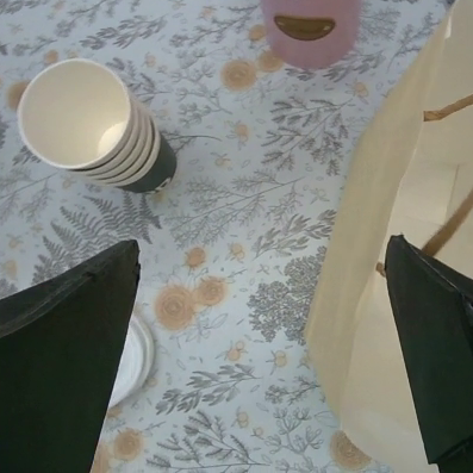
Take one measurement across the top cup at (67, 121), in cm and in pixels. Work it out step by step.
Actual size ≈ 8.5 cm
Edges: (40, 158), (108, 69)
Size in pixels = √((108 - 40)² + (158 - 69)²) = 112 px
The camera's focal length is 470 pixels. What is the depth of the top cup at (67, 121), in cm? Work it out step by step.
Depth = focal length × actual size / size in pixels = 470 × 8.5 / 112 = 35.7 cm
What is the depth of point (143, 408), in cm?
47.1
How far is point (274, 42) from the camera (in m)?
0.496
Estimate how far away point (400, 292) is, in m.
0.134
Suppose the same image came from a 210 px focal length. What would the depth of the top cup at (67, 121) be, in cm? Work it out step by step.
Depth = focal length × actual size / size in pixels = 210 × 8.5 / 112 = 15.9 cm
